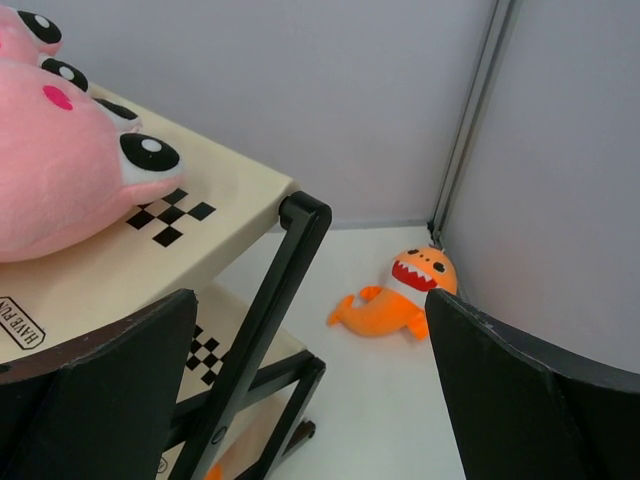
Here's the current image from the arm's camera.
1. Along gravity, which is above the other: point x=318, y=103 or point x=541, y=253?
It's point x=318, y=103.
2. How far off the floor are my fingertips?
The drop is 460 millimeters.
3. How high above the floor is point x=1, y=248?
Its height is 467 millimeters.
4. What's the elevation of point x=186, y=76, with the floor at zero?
Its height is 316 millimeters.
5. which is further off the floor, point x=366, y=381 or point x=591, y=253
It's point x=591, y=253.
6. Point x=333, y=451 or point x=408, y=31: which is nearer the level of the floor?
It's point x=333, y=451.
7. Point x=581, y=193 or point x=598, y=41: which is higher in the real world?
Point x=598, y=41 is higher.
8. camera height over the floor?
The camera is at 583 millimeters.
